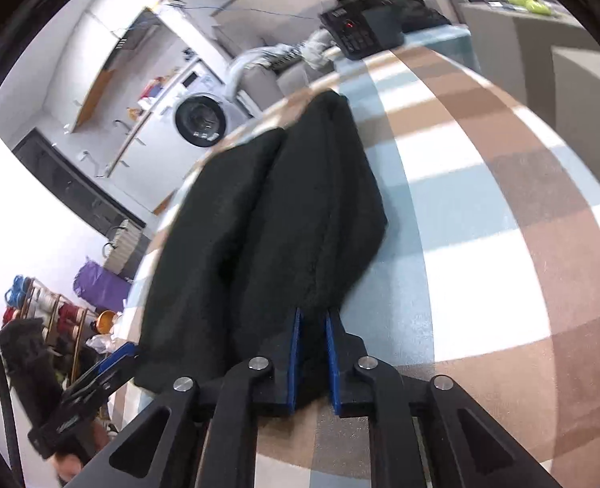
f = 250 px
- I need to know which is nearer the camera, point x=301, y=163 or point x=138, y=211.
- Point x=301, y=163 is nearer the lens.
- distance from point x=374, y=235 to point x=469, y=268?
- About 2.6 inches apart.
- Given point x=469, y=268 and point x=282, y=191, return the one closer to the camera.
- Point x=469, y=268 is closer.
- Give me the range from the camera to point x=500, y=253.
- Maybe 4.3 inches.
